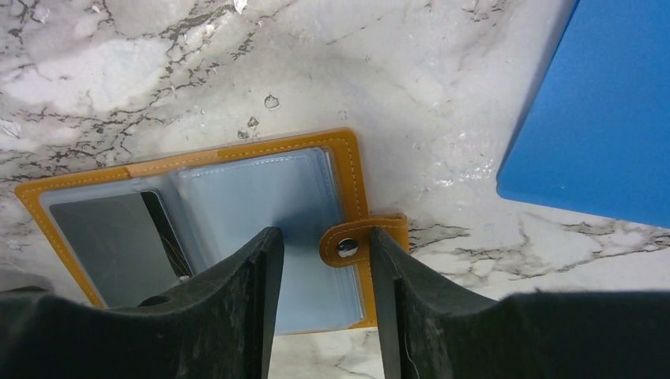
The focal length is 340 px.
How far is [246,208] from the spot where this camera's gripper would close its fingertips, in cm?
3.7

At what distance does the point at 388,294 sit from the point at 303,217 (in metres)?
0.069

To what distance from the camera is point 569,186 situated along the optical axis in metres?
0.138

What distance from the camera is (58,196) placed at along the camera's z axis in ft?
0.519

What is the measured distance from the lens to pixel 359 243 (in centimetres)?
15.1

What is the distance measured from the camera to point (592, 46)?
0.114 meters

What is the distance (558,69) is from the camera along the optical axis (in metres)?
0.118

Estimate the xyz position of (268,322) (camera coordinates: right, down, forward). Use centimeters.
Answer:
(-2.4, 4.5, 11.7)

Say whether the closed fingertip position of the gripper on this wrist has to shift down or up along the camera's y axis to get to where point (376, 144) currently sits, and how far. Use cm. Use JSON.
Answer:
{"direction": "up", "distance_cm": 3.8}

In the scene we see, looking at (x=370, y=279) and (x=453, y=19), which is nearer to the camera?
(x=453, y=19)

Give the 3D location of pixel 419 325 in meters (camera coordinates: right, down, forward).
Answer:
(0.015, 0.024, 0.061)

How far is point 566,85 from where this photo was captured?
12.0 cm

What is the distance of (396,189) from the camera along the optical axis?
0.147 metres

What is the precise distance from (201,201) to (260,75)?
0.062m

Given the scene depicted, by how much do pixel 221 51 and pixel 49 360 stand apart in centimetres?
11.9

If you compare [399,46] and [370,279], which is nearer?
[399,46]

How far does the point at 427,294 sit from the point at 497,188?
84 millimetres

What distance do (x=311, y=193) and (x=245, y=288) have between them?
0.064m

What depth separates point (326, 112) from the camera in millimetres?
135

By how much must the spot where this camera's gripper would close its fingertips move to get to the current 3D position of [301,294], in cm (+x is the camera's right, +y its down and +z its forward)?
(-1.2, 3.2, 2.1)

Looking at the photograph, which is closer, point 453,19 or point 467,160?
point 453,19

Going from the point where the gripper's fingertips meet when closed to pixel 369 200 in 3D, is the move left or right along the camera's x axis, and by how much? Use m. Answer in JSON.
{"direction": "right", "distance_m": 0.019}

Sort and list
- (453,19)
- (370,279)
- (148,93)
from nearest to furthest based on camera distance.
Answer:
(453,19) → (148,93) → (370,279)

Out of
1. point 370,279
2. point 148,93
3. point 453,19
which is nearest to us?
point 453,19

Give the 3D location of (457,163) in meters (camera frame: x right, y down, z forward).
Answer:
(0.049, -0.012, 0.139)

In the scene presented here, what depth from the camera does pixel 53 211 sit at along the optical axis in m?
0.161

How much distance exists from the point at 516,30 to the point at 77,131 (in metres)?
0.181
